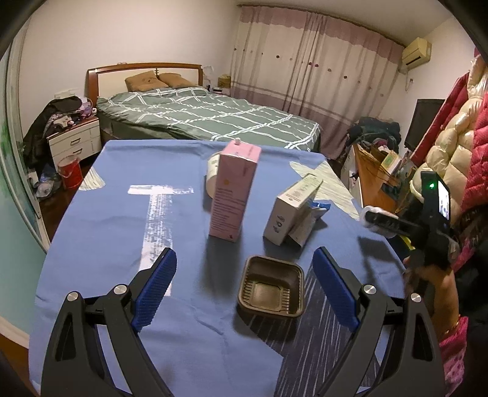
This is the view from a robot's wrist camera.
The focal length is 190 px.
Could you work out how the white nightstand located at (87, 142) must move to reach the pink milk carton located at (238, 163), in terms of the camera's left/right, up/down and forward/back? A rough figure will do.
right 1509 mm, then down 535 mm, then back 1119 mm

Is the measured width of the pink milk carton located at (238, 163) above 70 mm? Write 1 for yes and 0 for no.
0

